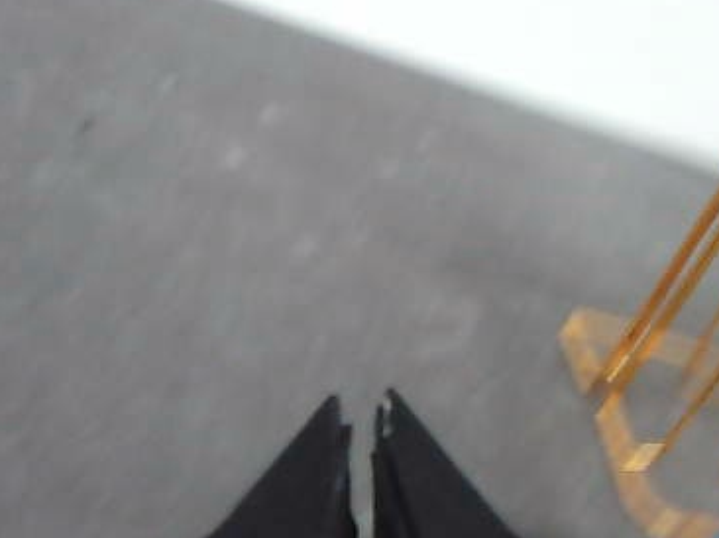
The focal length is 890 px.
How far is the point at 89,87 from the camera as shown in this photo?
1.629ft

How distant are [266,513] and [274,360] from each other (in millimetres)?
261

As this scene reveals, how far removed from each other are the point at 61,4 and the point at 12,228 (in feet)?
0.901

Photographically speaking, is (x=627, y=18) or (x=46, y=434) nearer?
(x=46, y=434)

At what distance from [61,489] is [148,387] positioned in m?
0.055

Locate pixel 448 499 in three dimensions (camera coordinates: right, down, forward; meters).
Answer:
(0.010, 0.025, 0.097)

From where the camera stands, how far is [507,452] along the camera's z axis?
359 mm

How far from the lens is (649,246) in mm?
592

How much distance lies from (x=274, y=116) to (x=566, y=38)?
306 millimetres

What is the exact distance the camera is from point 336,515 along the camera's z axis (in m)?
0.098

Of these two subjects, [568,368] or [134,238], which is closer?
[134,238]

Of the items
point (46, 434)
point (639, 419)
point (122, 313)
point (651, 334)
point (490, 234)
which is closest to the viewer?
point (46, 434)

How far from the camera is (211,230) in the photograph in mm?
417

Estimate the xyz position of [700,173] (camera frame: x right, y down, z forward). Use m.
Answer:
(0.299, -0.084, 0.782)

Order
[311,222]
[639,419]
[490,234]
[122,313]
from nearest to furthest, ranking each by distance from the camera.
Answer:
[122,313] → [639,419] → [311,222] → [490,234]

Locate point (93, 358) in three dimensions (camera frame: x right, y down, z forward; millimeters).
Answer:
(-94, 31, 319)

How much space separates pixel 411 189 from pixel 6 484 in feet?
1.056

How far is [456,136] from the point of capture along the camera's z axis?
2.106 feet

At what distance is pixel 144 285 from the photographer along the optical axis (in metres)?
0.363

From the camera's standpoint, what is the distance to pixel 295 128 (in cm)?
54.9

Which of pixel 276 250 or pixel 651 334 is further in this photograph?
pixel 276 250

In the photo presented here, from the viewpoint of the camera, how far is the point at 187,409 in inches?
12.40

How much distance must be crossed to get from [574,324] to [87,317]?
0.821 ft
